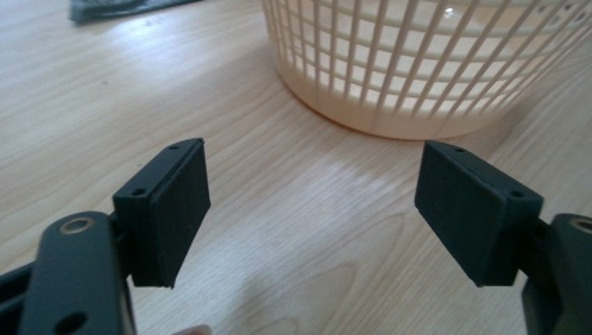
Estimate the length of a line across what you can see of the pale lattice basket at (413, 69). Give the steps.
Physical size: about 14.7 cm
Opposite edges: (279, 69), (548, 69)
Apparent size = 548 - 279 = 269 px
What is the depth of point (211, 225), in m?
0.158
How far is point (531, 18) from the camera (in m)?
0.120
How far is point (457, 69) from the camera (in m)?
0.138
